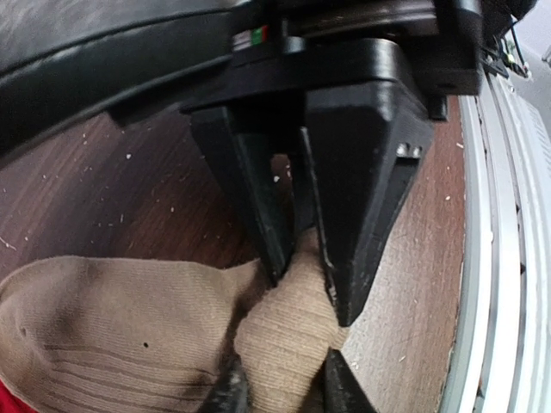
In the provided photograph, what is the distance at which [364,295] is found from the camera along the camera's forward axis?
94mm

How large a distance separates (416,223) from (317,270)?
0.087 m

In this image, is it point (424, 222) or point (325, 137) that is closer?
point (325, 137)

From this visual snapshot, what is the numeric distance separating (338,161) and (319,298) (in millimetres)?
45

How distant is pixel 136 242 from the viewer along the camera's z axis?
124mm

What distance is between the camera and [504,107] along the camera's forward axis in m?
0.230

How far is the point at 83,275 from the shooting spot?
0.111 meters

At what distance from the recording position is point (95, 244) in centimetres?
12.0

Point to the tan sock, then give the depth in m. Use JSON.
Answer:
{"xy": [129, 318], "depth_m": 0.106}

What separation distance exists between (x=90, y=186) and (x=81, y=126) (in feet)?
0.168

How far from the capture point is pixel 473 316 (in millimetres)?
128

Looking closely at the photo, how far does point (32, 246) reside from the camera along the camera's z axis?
11.2 centimetres

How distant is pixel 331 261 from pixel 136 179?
0.112 meters

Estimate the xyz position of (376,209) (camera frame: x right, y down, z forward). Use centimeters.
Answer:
(2.3, -0.1, 7.0)

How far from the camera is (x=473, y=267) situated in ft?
0.466

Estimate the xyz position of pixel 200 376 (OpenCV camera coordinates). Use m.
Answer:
(-0.032, 0.063, 0.098)

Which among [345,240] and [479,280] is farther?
[479,280]

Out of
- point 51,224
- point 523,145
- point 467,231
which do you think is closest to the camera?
point 51,224
